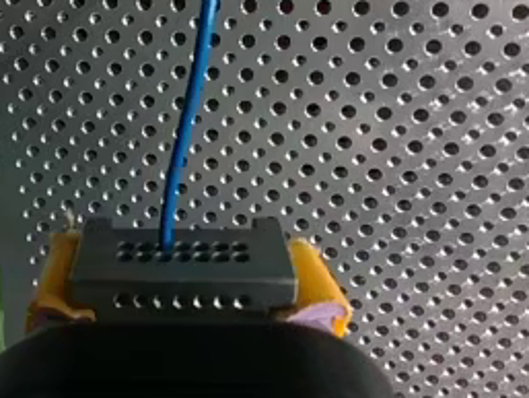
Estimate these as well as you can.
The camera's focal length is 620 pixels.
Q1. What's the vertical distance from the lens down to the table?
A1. About 13.8 inches.

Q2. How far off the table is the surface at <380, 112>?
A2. About 0.0 inches.

